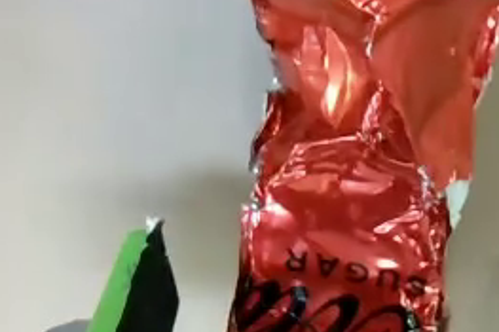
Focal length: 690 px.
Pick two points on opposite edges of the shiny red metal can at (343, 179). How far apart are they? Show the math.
Real size: about 4.0 cm
Edges: (254, 174), (468, 187)
Apparent size = sqrt((468 - 254)^2 + (187 - 174)^2) = 214 px
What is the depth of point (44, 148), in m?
0.17
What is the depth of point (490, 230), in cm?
16.7
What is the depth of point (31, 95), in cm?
17.0
